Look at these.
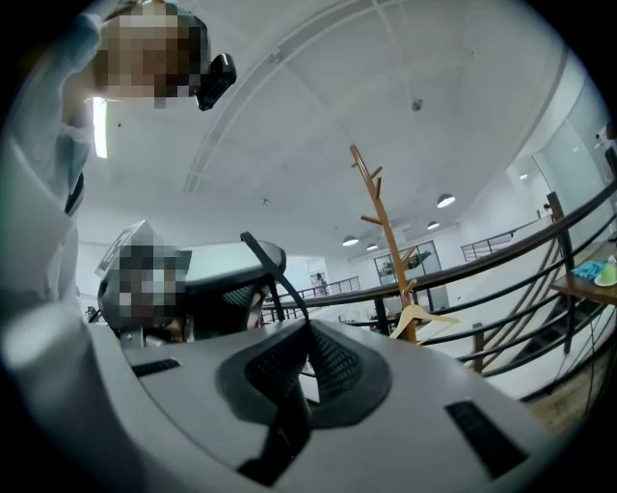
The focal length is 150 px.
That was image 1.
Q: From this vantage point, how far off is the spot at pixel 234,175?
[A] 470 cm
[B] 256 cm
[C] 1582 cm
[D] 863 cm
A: [B]
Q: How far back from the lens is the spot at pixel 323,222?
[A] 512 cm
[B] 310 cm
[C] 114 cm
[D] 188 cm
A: [A]
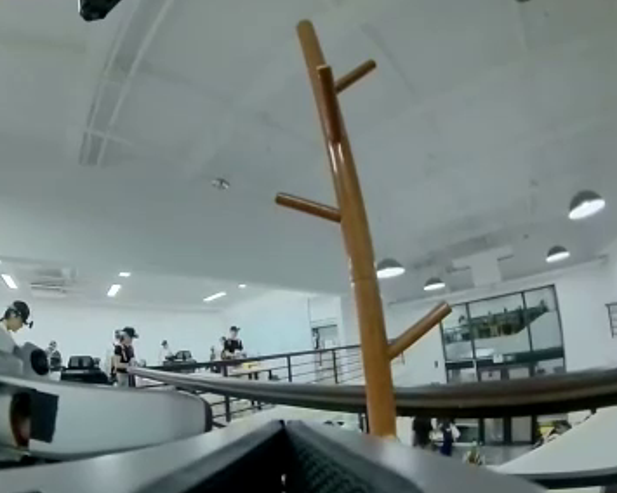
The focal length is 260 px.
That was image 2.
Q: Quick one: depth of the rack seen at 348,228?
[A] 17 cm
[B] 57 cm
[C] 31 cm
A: [C]
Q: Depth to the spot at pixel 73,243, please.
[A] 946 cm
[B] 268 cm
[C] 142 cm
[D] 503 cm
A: [B]
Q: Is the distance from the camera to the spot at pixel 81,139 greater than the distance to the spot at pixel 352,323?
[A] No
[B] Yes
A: [A]
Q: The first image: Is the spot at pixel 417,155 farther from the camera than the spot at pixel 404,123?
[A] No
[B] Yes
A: [B]
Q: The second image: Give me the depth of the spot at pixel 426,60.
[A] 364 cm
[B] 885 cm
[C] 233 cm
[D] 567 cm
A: [C]
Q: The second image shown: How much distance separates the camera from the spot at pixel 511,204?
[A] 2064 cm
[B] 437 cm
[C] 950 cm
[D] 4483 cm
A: [B]
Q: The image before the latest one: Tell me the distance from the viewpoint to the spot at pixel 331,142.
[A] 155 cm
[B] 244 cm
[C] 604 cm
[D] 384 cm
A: [B]
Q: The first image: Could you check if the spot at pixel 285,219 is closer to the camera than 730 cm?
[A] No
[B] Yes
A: [B]
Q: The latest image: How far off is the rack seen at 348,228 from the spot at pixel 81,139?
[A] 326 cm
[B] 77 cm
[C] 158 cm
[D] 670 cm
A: [A]
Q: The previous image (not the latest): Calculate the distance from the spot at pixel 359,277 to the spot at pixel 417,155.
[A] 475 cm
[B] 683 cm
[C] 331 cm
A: [A]
